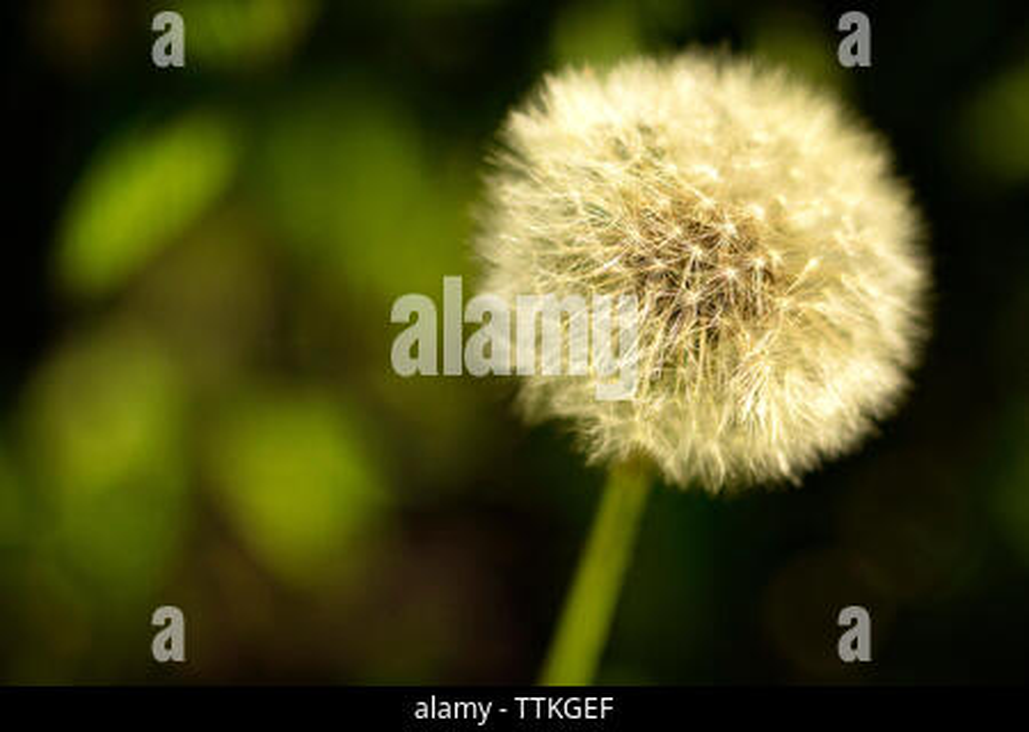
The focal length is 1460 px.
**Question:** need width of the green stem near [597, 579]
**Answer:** 0.4 centimetres

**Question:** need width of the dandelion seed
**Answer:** 4.5 centimetres

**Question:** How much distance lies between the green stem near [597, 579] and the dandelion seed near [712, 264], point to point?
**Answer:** 3.2 centimetres

